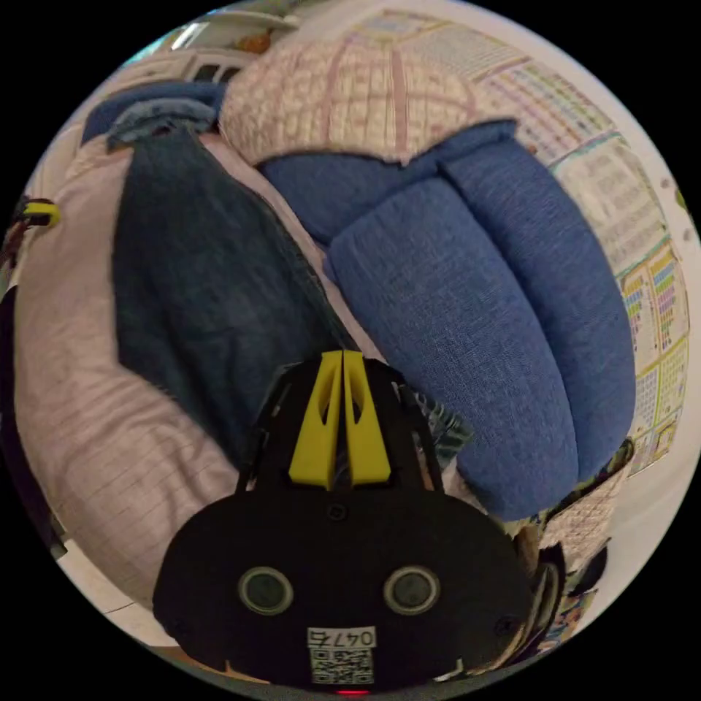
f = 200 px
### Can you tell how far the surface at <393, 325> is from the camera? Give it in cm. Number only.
47.7

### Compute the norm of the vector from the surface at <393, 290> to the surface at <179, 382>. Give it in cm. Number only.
45.2

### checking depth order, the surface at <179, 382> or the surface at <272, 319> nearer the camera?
surface at <179, 382>

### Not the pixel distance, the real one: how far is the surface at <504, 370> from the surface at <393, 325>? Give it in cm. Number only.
29.7

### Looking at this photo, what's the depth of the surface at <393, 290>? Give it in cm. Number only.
44.8

